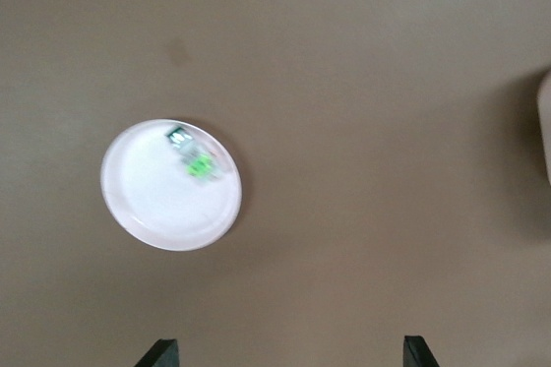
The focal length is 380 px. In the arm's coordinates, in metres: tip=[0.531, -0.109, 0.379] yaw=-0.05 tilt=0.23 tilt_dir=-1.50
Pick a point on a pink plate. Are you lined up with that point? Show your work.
Pink plate: pixel (147, 211)
Spot straight below the gripper: (301, 158)
Gap right in the picture ≈ -0.223 m
Gap up in the picture ≈ -0.068 m
Picture right, in the arm's axes = (cos(yaw), sin(yaw)) = (cos(-0.05), sin(-0.05)) = (0.999, -0.050)
Picture up, in the arm's axes = (-sin(yaw), cos(yaw)) = (0.050, 0.999)
Move = gap right · picture right + gap up · picture up = -0.223 · (0.999, -0.050) + (-0.068) · (0.050, 0.999) = (-0.226, -0.057) m
Target = tip + move = (0.531, -0.109) + (-0.226, -0.057) = (0.305, -0.166) m
Distance to move = √((-0.226)² + (-0.057)²) = 0.233 m
Lined up (within 0.02 m)? 0.233 ≥ 0.02, so no
